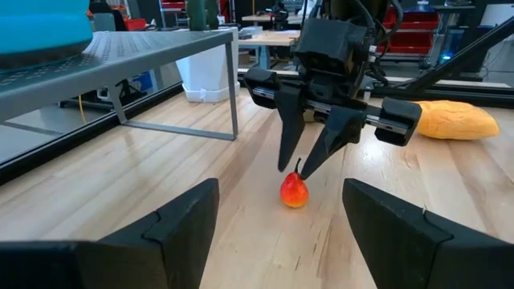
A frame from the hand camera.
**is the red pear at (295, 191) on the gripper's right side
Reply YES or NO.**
YES

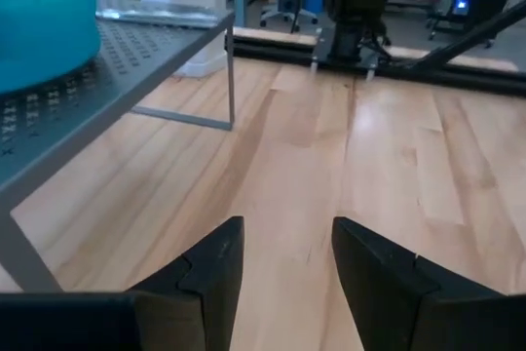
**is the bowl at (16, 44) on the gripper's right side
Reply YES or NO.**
NO

